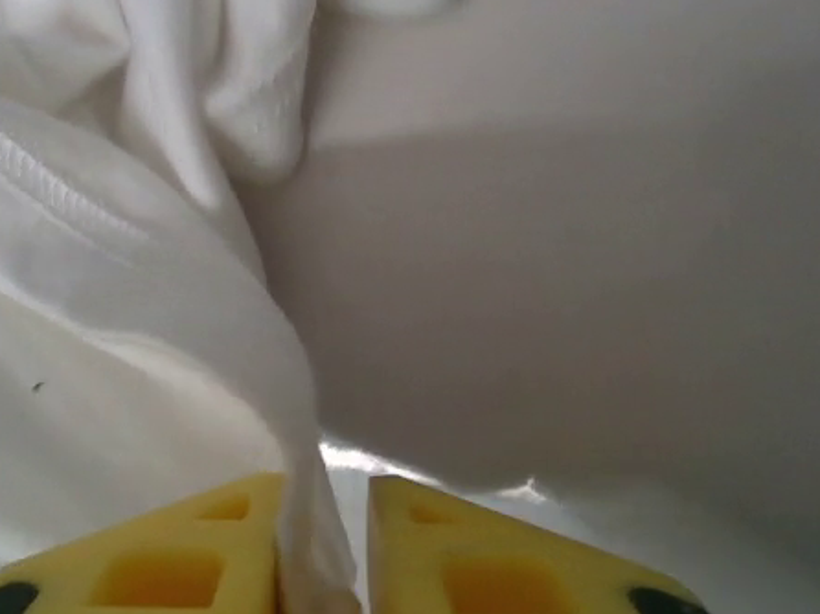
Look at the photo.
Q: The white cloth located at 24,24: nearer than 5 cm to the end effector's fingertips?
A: no
